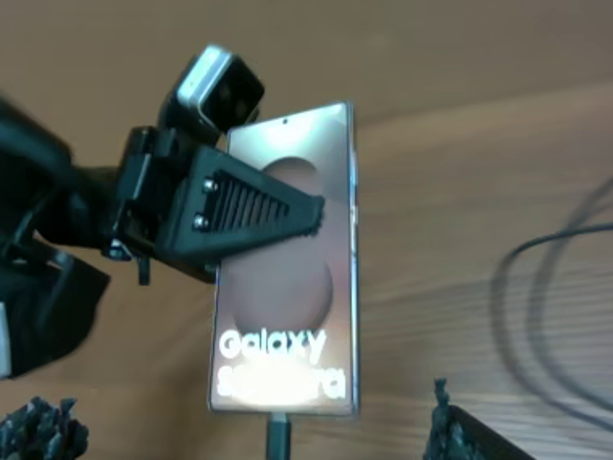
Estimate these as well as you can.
The camera sees the point at [423, 330] at a depth of 0.511 meters.
Of the point at [473, 179] and the point at [12, 192], the one in front from the camera's view is the point at [12, 192].
The point at [23, 31] and the point at [12, 192] are 0.505 meters apart.
The distance from the camera to the point at [23, 31] is 0.664 meters.
A straight line from the point at [436, 171] to the point at [36, 8] would be 0.539 meters long.
The real-world distance between the point at [423, 330] and the point at [347, 2] is approximately 0.368 meters.
From where the picture was taken, the point at [347, 2] is about 0.598 meters away.
The point at [36, 8] lies at roughly 0.637 meters from the camera.
